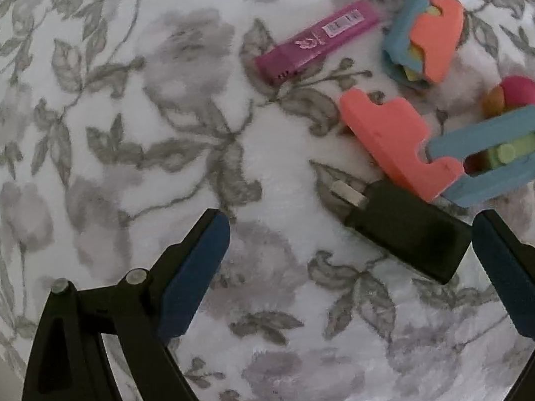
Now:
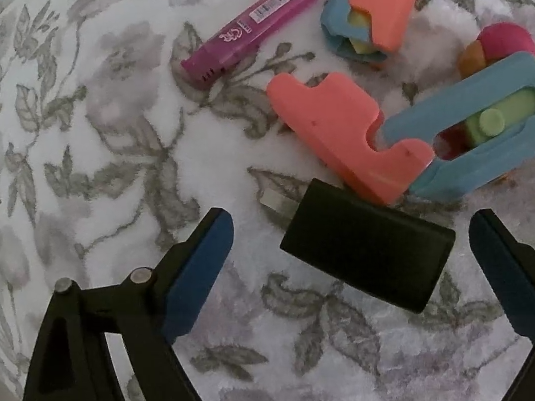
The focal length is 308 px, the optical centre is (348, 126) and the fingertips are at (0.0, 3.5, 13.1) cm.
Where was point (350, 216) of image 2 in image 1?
[409, 207]
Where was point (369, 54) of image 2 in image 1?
[417, 82]
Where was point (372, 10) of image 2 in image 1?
[427, 47]
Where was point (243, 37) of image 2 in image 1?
[317, 47]
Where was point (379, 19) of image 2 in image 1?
[432, 57]
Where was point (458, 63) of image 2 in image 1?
[481, 101]
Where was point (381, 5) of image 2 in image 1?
[434, 45]
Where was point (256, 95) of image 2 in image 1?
[321, 99]
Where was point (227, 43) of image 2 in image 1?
[302, 49]
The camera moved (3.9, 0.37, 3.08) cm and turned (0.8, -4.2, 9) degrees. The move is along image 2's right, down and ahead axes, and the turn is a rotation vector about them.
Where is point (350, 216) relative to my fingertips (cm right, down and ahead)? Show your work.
Same point in image 1: (409, 207)
Lens distortion: small
With the camera's turn undone = (409, 207) rotated by (-0.8, 4.2, -9) degrees = (446, 201)
Shift in x = 446 − 350 = 96 px
Pixels from centre = 446 − 348 = 98 px
Depth = (focal length × move right − pixels from centre × move ahead) / shift = (308 × 3.9 − 98 × 3.08) / 96 = (1201.2 − 301.84) / 96 = 899.36 / 96 = 9.4 cm
Right of the camera = (x − centre x) × depth / focal length = (350 − 348) × 9.4 / 308 = 0.1 cm
Down from the camera = (y − centre y) × depth / focal length = (216 − 126) × 9.4 / 308 = 2.7 cm
From the fingertips = (right, down, depth) − fingertips = (0.1, 2.7, 9.4) − (0.0, 3.5, 13.1) = (0.1, -0.8, -3.7) cm
If I closed now, would that point be between the fingertips? maybe
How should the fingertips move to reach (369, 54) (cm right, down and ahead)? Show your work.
Same point in image 1: (417, 82)
Lens distortion: small
With the camera's turn undone = (417, 82) rotated by (-0.8, 4.2, -9) degrees = (433, 73)
Shift in x = 433 − 369 = 64 px
Pixels from centre = 433 − 348 = 85 px
Depth = (focal length × move right − pixels from centre × move ahead) / shift = (308 × 3.9 − 85 × 3.08) / 64 = (1201.2 − 261.8) / 64 = 939.4 / 64 = 14.7 cm
Right of the camera = (x − centre x) × depth / focal length = (369 − 348) × 14.7 / 308 = 1.0 cm
Down from the camera = (y − centre y) × depth / focal length = (54 − 126) × 14.7 / 308 = -3.4 cm
From the fingertips = (right, down, depth) − fingertips = (1.0, -3.4, 14.7) − (0.0, 3.5, 13.1) = (1.0, -6.9, 1.6) cm
If I closed now, would that point be between the fingertips? no
